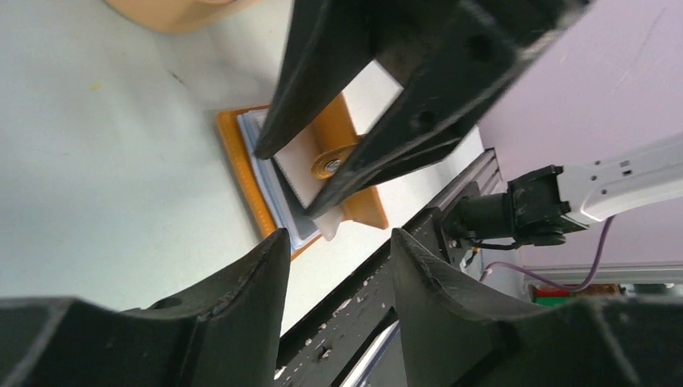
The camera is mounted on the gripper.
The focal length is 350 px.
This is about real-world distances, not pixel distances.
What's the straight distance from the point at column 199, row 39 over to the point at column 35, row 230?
About 5.4 in.
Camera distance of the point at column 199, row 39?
About 8.3 in.
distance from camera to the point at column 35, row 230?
About 5.3 in.
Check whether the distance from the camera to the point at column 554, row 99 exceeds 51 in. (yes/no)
No.
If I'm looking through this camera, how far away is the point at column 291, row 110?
About 6.3 in.
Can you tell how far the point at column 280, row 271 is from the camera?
About 4.9 in.
